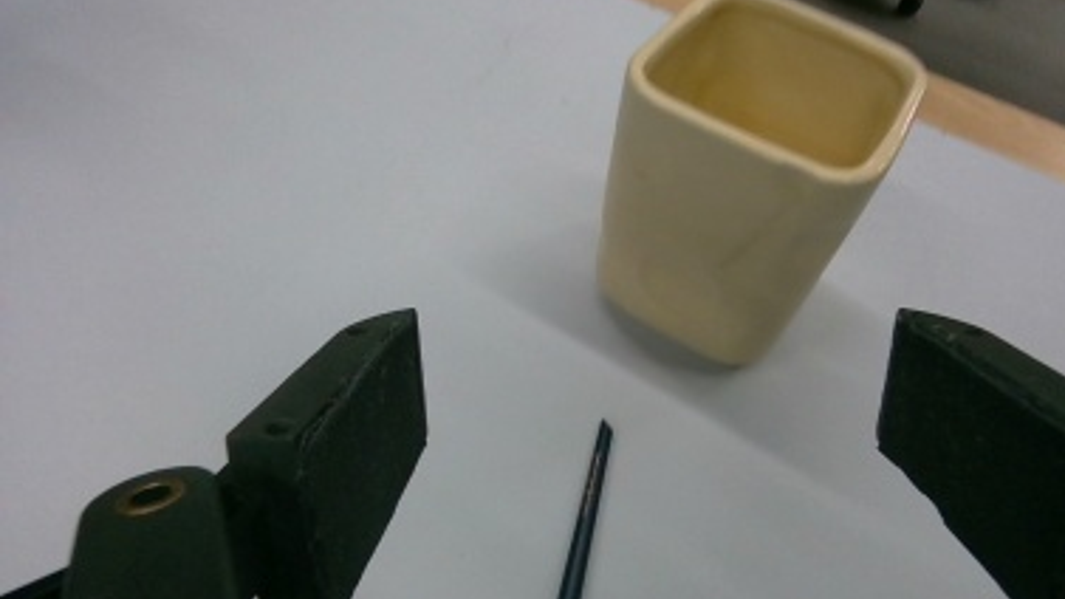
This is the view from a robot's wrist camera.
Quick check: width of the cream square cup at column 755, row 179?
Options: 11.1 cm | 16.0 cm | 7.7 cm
7.7 cm
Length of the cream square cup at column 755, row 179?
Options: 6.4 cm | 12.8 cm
12.8 cm
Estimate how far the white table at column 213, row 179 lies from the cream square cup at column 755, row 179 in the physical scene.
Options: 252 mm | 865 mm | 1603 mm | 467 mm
252 mm
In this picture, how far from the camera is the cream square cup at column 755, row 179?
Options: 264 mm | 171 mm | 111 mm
171 mm
